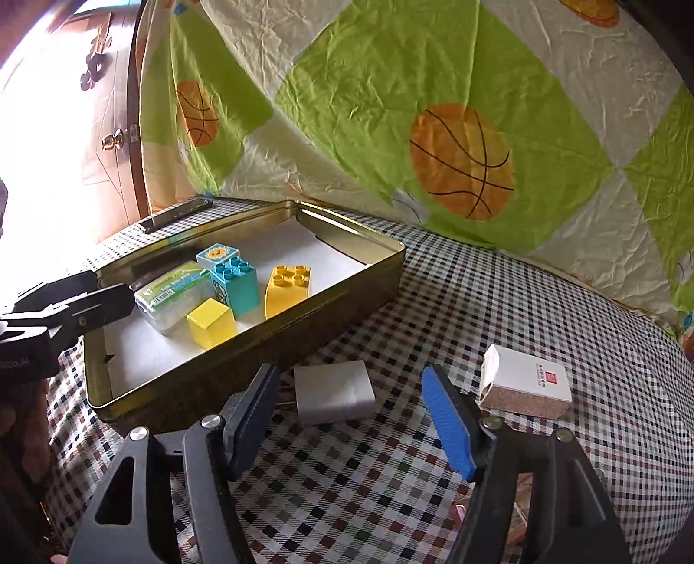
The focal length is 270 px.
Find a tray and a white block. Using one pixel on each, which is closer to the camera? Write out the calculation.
Tray: at (194, 390), depth ≈ 12.9 cm
White block: at (331, 392), depth ≈ 15.1 cm
Comparison: 12.9 < 15.1
Closer to the camera: tray
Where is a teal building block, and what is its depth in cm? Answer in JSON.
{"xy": [234, 279], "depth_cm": 20.0}
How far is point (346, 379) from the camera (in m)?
0.159
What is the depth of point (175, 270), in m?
0.222
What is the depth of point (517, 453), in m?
0.055
